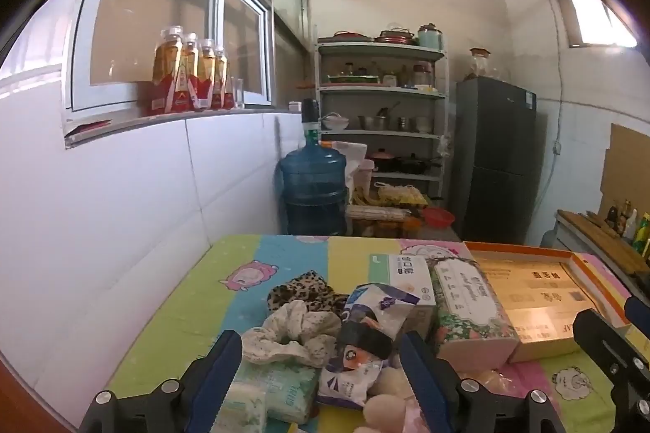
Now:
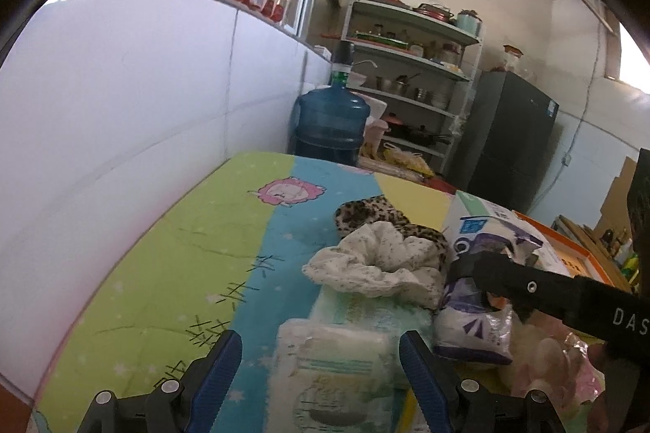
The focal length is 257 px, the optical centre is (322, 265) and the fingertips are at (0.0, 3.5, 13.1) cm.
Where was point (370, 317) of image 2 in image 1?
[264, 376]
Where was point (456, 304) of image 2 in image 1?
[327, 365]
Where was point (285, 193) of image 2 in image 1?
[246, 278]
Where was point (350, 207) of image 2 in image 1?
[277, 291]
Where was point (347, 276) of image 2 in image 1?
[248, 351]
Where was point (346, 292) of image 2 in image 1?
[247, 362]
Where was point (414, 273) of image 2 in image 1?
[308, 341]
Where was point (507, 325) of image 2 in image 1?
[366, 378]
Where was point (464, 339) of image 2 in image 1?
[329, 391]
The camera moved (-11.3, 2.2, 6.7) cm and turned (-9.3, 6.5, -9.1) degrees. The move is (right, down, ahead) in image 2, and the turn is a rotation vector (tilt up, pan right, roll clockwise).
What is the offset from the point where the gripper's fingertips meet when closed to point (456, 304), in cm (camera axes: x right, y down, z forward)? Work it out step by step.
Same point in image 1: (327, 365)
Lens distortion: too large to triangulate
Estimated depth ≈ 14.2 cm
Right of the camera ≈ 8.3 cm
Down from the camera ≈ 2.4 cm
Offset = (right, down, depth) − fingertips = (8.3, 2.4, 14.2) − (0.0, 3.5, 13.1) = (8.3, -1.1, 1.1) cm
Is that point where the fingertips would close? no
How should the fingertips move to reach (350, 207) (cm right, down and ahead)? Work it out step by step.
Same point in image 1: (277, 291)
Lens distortion: small
Corrected for the turn = (277, 291) rotated by (9.3, -6.5, 9.1) degrees = (246, 239)
Shift in x = 246 − 350 = -104 px
Pixels from centre = 246 − 322 = -76 px
Depth = (focal length × move right − pixels from centre × move ahead) ÷ shift = (257 × (-11.3) − (-76) × 6.7) ÷ (-104) = (-2904.1 − (-509.2)) ÷ (-104) = -2394.9 ÷ (-104) = 23.0 cm
Right of the camera = (x − centre x) × depth ÷ focal length = (350 − 322) × 23.0 ÷ 257 = 2.5 cm
Down from the camera = (y − centre y) × depth ÷ focal length = (207 − 265) × 23.0 ÷ 257 = -5.2 cm
Offset = (right, down, depth) − fingertips = (2.5, -5.2, 23.0) − (0.0, 3.5, 13.1) = (2.5, -8.7, 9.9) cm
Is that point where the fingertips would close? no
